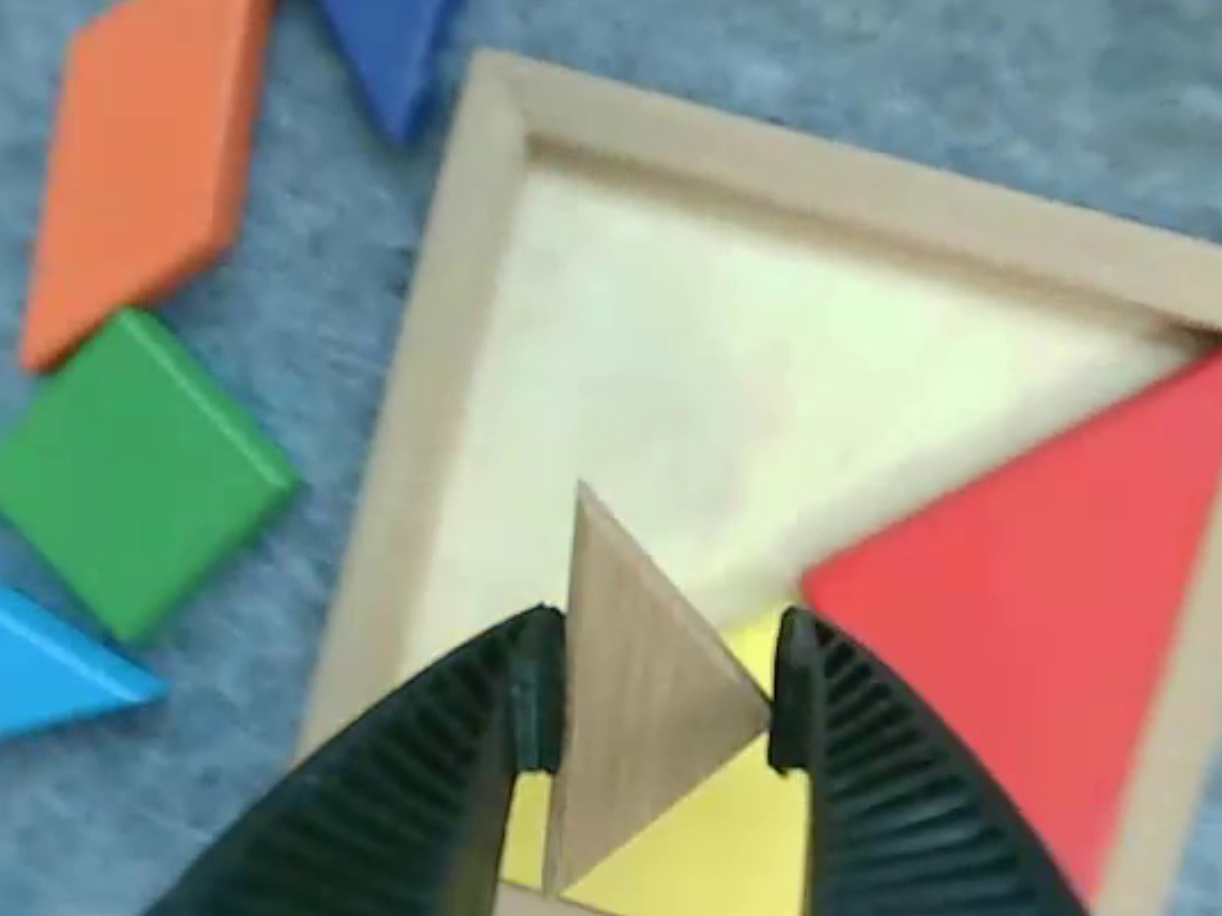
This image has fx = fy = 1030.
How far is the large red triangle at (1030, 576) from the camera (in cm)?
13.0
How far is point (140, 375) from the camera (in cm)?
14.7
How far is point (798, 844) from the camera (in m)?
0.140
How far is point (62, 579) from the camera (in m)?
0.157
